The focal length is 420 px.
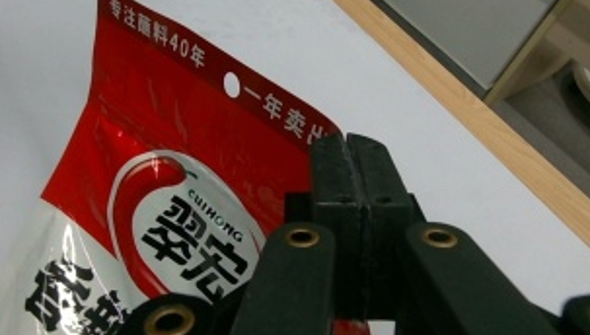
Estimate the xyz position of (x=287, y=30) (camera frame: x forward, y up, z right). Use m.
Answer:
(0.444, 0.147, -0.008)

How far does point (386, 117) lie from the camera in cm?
39.5

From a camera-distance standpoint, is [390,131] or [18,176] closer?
[18,176]

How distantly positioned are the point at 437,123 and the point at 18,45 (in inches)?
14.70

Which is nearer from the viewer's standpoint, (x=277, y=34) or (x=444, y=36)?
(x=277, y=34)

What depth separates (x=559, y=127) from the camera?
1531mm

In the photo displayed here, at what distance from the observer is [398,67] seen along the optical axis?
17.77 inches

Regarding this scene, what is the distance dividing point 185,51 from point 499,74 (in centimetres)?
146.5

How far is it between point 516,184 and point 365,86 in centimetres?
16.8

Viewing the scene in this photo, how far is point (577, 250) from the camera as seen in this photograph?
1.146 ft

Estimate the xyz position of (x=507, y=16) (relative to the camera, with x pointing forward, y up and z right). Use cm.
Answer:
(129.3, 47.9, 67.5)

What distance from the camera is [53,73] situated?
13.08 inches

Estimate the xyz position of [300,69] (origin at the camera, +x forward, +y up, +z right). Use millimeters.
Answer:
(408, 96, 6)

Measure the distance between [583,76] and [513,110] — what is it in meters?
0.350

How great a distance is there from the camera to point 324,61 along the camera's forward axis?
42.6 cm

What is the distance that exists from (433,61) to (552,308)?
312 millimetres

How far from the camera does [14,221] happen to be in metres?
0.256

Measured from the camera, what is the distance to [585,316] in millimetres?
53

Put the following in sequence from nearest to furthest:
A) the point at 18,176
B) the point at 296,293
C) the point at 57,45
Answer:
the point at 296,293
the point at 18,176
the point at 57,45

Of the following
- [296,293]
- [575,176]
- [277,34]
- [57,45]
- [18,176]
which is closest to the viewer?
[296,293]

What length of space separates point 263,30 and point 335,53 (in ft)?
0.260

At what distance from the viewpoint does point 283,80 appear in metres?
0.394
